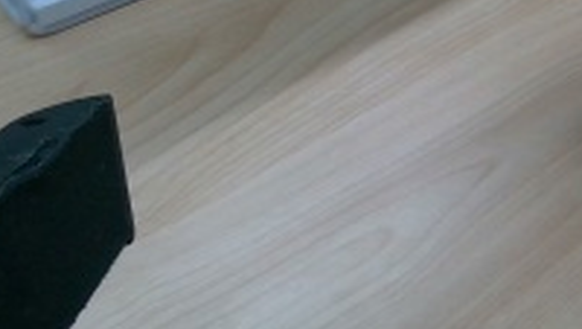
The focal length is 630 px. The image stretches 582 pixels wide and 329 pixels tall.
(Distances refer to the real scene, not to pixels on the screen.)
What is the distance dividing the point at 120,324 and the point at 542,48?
0.200 metres

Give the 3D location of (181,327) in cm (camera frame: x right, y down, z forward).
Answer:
(-3.2, 4.9, 20.0)

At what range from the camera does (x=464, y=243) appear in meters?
0.205

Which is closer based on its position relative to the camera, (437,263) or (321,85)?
(437,263)

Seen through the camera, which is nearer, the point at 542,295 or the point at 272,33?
the point at 542,295

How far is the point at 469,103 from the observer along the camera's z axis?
246mm

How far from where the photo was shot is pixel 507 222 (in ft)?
0.683

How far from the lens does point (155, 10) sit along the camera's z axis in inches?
12.05

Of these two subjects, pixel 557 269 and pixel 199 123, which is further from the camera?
pixel 199 123

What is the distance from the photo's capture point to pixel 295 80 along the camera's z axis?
26.6cm

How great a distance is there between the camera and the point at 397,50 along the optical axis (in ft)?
0.890

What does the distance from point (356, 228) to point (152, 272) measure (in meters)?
0.067

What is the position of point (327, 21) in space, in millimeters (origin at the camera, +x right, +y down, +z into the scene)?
(17, -66, 289)

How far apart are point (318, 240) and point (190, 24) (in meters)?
0.133

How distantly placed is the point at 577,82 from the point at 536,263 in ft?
0.306

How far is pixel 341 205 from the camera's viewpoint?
0.222 meters

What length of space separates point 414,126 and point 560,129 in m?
0.057

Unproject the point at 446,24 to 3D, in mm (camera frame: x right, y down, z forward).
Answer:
(72, -64, 281)

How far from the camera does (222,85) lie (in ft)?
0.877

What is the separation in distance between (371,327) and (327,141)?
0.253ft

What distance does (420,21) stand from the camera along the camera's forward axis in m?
0.284
